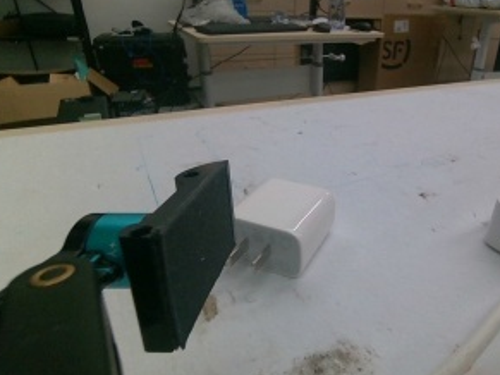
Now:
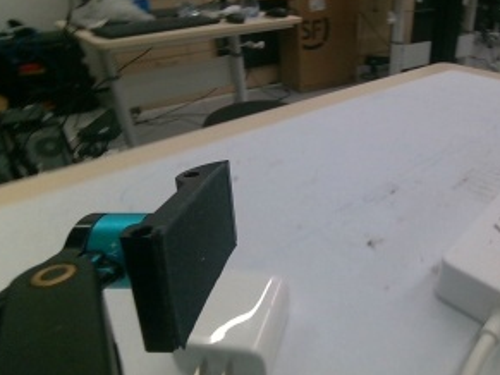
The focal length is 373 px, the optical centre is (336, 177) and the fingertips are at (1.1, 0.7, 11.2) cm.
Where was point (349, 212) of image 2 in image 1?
[406, 170]
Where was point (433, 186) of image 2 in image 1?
[497, 163]
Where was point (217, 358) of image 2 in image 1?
[258, 240]
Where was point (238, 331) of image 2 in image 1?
[282, 215]
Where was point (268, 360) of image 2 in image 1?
[306, 251]
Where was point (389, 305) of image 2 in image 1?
[433, 243]
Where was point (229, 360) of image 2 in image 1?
[268, 243]
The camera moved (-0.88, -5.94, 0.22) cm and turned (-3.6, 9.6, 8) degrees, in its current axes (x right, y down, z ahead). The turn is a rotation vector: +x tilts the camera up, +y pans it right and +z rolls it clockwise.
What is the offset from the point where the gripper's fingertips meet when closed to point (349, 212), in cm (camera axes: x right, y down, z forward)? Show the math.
In image 1: (406, 170)
Lens distortion: small
Without the rotation = (406, 170) rotated by (3.6, -9.6, -8) degrees = (340, 142)
Parallax in y = 142 - 212 = -70 px
Pixels from centre = 142 - 177 = -35 px
Depth = (focal length * move down - pixels from centre * move ahead) / parallax = (373 * (-5.94) - (-35) * 0.22) / (-70) = (-2215.62 - (-7.7)) / (-70) = -2207.92 / (-70) = 31.5 cm
Right of the camera = (x - centre x) * depth / focal length = (349 - 336) * 31.5 / 373 = 1.1 cm
Down from the camera = (y - centre y) * depth / focal length = (212 - 177) * 31.5 / 373 = 3.0 cm
Offset = (right, down, depth) - fingertips = (1.1, 3.0, 31.5) - (1.1, 0.7, 11.2) = (0.0, 2.3, 20.3) cm
Between the fingers? no
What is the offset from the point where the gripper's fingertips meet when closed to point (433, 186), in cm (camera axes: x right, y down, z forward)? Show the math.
In image 1: (497, 163)
Lens distortion: small
Without the rotation = (497, 163) rotated by (3.6, -9.6, -8) degrees = (423, 124)
Parallax in y = 124 - 186 = -62 px
Pixels from centre = 124 - 177 = -53 px
Depth = (focal length * move down - pixels from centre * move ahead) / parallax = (373 * (-5.94) - (-53) * 0.22) / (-62) = (-2215.62 - (-11.66)) / (-62) = -2203.96 / (-62) = 35.5 cm
Right of the camera = (x - centre x) * depth / focal length = (433 - 336) * 35.5 / 373 = 9.2 cm
Down from the camera = (y - centre y) * depth / focal length = (186 - 177) * 35.5 / 373 = 0.9 cm
Offset = (right, down, depth) - fingertips = (9.2, 0.9, 35.5) - (1.1, 0.7, 11.2) = (8.1, 0.2, 24.3) cm
Between the fingers? no
